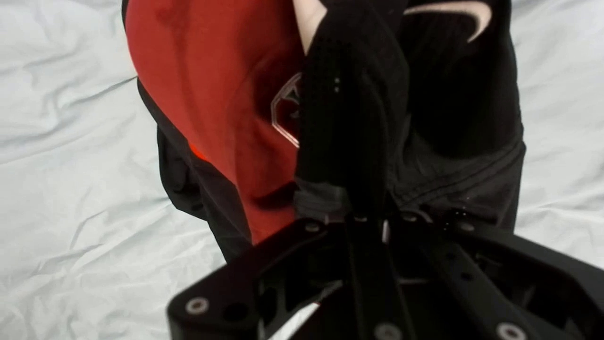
Tell me which of the surface at (387, 21) and the surface at (448, 275) sits nearer to the lens.

surface at (448, 275)

Tell me which of the surface at (524, 179) and the surface at (492, 309) sits nearer to the lens.

surface at (492, 309)

Tell me which of the surface at (227, 226) and the surface at (236, 301) sits nearer to the lens.

surface at (236, 301)

Camera-to-surface at (173, 18) range in centimetres? Number only.

17.4

I'd like to know the distance between the surface at (448, 275) and the surface at (524, 179). I need it in centimetres. Number only.

27.1

Estimate the distance that separates the surface at (173, 18) and the surface at (227, 226). I need it in centimetres. Number only.

20.3

